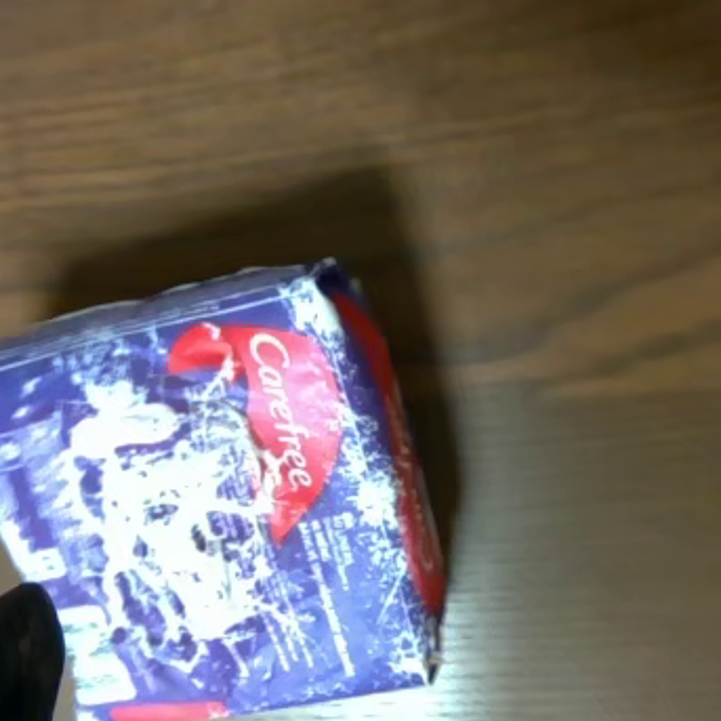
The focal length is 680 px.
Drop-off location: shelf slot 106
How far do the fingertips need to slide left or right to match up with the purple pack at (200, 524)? 49 mm left
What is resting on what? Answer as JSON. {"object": "purple Carefree pack", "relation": "on", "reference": "wooden surface"}
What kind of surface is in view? It is a brown surface with a wood grain.
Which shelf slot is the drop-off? Slot 106
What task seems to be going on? The gripper seems to be reaching for or handling a packaged item.
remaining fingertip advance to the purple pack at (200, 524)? approximately 77 mm
